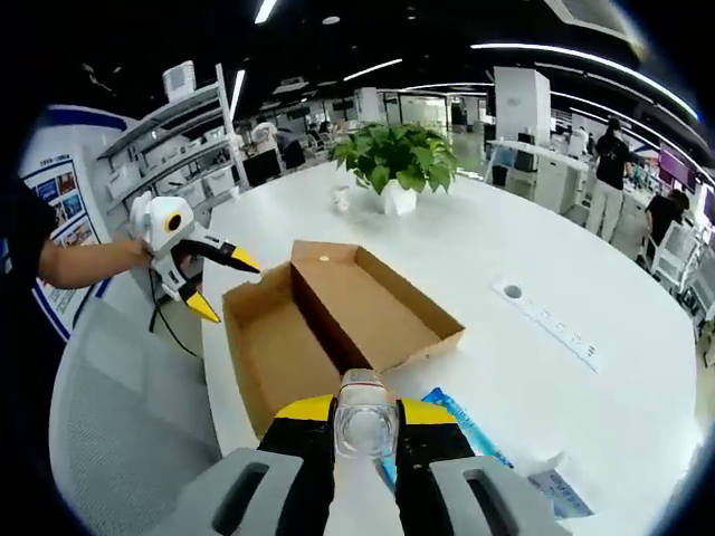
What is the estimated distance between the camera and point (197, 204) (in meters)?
1.77

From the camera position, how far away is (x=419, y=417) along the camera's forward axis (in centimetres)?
8.4

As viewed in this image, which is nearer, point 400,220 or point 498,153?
point 400,220

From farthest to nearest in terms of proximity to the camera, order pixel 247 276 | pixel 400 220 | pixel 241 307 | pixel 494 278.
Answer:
pixel 400 220
pixel 247 276
pixel 494 278
pixel 241 307

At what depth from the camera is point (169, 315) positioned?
1.76m

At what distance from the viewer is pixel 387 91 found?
483.5 centimetres

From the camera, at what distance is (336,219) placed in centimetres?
76.0

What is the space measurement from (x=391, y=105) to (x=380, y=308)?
692.1 centimetres

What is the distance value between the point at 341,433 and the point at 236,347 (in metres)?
0.30

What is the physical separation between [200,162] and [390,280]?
5.08 metres

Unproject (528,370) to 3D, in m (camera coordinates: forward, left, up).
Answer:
(0.293, -0.254, -0.129)

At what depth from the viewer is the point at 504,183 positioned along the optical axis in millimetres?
3102

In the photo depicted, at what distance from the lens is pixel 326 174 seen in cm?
130.8

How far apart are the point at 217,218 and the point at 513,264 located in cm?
134.9

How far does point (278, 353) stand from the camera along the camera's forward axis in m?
0.38

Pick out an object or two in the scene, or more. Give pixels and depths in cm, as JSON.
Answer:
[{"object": "white table", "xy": [536, 268], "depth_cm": 46.3}, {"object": "white bottle", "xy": [364, 426], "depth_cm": 8.8}]

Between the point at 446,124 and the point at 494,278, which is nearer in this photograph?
the point at 494,278

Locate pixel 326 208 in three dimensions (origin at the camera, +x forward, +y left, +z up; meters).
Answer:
(0.856, 0.154, 0.304)
